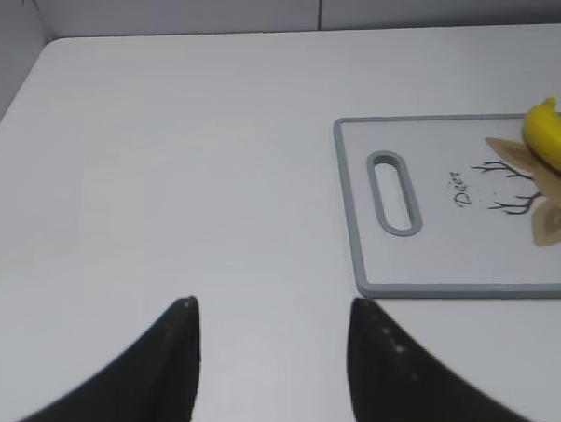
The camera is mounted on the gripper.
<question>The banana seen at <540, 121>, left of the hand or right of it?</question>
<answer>right</answer>
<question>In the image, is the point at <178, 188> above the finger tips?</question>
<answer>yes</answer>
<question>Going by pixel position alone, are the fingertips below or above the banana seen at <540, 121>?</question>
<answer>below</answer>
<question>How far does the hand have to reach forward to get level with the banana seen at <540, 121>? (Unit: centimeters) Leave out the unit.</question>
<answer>35.8</answer>
